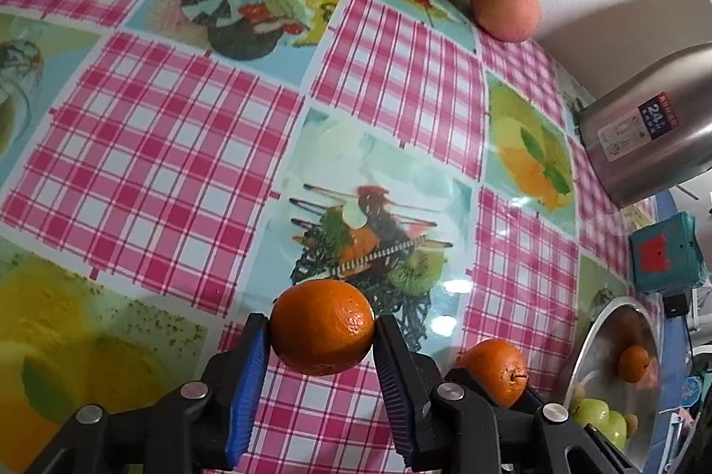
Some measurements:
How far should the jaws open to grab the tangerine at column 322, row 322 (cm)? ~3.4 cm.
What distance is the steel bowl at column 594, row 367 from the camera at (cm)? ~22.3 cm.
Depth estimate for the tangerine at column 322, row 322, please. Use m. ~0.108 m.
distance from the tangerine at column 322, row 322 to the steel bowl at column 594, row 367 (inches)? ~10.9 in.
